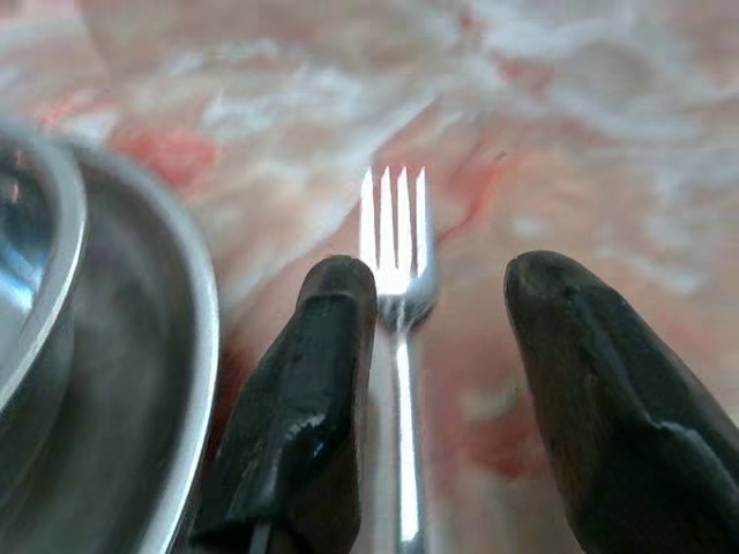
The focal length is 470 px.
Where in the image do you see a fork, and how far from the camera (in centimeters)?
(396,247), 14.8 centimeters

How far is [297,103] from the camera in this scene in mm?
217

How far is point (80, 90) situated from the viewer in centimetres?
23.9

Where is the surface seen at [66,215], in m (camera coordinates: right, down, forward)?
(-0.059, -0.011, 0.091)

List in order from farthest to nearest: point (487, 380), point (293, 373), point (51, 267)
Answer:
point (487, 380) > point (51, 267) > point (293, 373)

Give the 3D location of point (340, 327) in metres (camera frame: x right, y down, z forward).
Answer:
(-0.004, 0.008, 0.069)

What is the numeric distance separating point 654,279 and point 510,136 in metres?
0.084

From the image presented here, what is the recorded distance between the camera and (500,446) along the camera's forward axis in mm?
109

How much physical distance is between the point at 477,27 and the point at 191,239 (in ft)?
0.750

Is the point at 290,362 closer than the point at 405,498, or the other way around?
the point at 290,362

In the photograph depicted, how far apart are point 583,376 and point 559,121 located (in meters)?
0.169

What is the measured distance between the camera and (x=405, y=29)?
10.56 inches

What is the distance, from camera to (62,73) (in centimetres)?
25.4

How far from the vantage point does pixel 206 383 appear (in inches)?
3.65

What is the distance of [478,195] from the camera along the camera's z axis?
6.71 inches

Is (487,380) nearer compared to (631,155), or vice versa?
(487,380)

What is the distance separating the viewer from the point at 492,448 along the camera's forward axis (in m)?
0.109

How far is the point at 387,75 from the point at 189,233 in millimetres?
155
